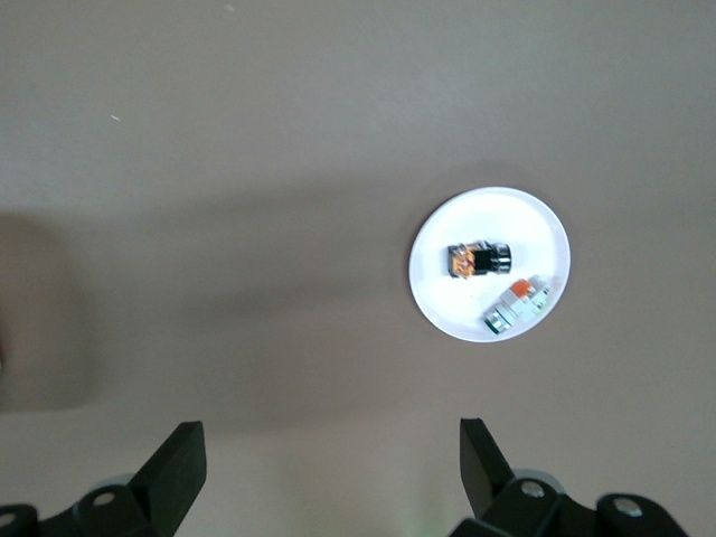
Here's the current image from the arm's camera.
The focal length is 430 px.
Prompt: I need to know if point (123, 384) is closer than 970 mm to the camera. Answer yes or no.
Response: yes

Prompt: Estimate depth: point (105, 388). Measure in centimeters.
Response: 55.2

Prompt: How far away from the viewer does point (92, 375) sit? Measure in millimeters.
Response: 546

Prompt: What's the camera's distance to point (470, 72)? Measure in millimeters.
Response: 453

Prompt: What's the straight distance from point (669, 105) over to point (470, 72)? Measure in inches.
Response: 8.8

